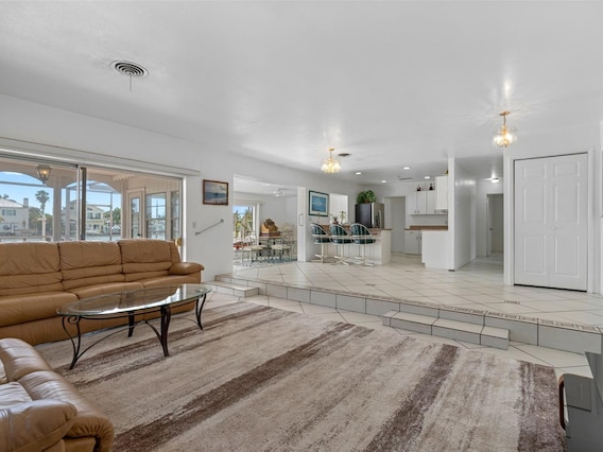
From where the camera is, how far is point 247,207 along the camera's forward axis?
40.8 feet

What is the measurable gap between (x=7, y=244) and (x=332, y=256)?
6.48m

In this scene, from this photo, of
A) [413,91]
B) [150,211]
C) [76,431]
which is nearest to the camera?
[76,431]

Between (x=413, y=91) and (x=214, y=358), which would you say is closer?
(x=214, y=358)

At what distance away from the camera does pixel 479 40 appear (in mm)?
2258

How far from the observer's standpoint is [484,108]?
355cm

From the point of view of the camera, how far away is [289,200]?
43.5ft

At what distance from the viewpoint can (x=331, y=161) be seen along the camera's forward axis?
562cm

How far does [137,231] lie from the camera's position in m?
5.13

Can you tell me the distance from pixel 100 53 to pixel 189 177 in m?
2.91

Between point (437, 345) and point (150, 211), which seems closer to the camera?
point (437, 345)

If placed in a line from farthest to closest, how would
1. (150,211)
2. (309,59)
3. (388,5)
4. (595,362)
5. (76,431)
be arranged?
(150,211)
(309,59)
(388,5)
(595,362)
(76,431)

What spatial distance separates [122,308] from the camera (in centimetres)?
258

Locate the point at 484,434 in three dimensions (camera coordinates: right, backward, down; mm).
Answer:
(972, -1580, 1106)

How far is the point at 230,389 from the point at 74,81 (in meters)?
3.24

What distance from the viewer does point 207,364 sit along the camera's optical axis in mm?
2511

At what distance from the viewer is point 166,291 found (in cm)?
330

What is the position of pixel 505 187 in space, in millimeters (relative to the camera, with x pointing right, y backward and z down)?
(3297, -4787, -624)

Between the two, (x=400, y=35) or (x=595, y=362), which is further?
(x=400, y=35)

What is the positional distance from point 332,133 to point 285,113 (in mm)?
1043

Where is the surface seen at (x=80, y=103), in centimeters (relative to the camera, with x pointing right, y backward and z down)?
(-257, -372, -143)

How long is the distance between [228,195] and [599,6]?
17.7 feet

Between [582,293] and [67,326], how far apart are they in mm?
6209
